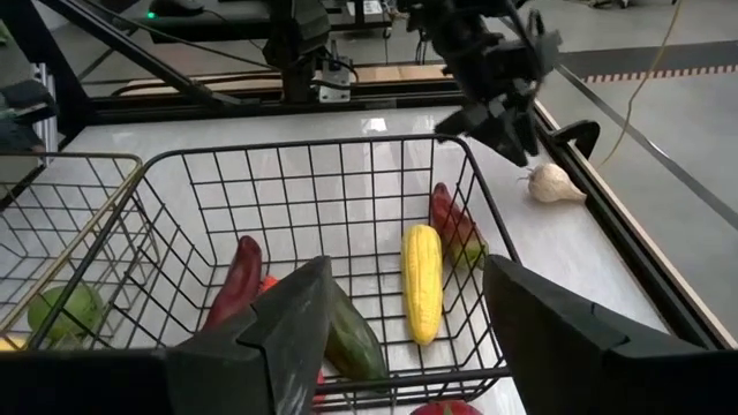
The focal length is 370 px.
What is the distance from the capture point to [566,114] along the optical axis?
7.547ft

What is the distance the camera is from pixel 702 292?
134.6 cm

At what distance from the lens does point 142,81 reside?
2.313 ft

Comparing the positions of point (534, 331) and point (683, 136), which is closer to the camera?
point (534, 331)

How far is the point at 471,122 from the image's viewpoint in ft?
1.237

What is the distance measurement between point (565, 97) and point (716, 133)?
83.4 cm

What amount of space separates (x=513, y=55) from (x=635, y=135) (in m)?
2.235

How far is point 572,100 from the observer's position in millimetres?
2442

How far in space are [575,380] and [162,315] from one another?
1.251ft

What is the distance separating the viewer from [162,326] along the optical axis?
34.6 cm

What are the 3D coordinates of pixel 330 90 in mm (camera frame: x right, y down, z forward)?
(-72, -202, 634)

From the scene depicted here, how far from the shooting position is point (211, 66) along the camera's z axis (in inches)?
32.42

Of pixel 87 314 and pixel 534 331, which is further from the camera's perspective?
pixel 87 314

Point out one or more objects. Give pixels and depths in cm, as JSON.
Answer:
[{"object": "garlic", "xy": [555, 182], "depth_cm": 43.4}]

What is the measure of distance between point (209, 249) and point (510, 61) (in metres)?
0.385

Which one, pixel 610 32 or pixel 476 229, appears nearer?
pixel 476 229

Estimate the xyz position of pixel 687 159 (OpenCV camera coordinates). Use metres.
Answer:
(1.659, -0.264, 1.958)

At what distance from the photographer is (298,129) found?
592 mm
